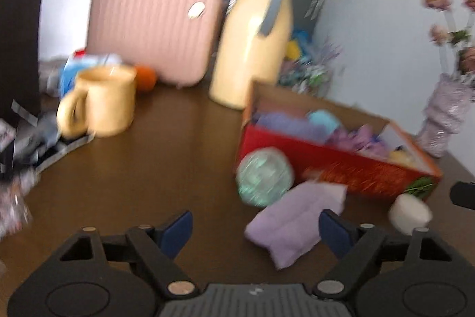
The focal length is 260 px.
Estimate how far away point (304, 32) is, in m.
2.511
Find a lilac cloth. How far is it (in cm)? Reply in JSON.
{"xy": [296, 223], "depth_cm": 22.8}
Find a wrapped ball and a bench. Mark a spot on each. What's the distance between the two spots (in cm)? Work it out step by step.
Wrapped ball: pixel (264, 176), depth ~ 26.0 cm
Bench: pixel (156, 168), depth ~ 29.8 cm
Gap in the image plane ~ 13.1 cm
Depth gap = 29.8 - 26.0 = 3.8 cm
Total distance = sqrt(gap in the image plane**2 + depth gap**2) = sqrt(13.1**2 + 3.8**2) = 13.6 cm
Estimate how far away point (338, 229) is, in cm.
11.4
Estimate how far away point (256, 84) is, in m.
0.491
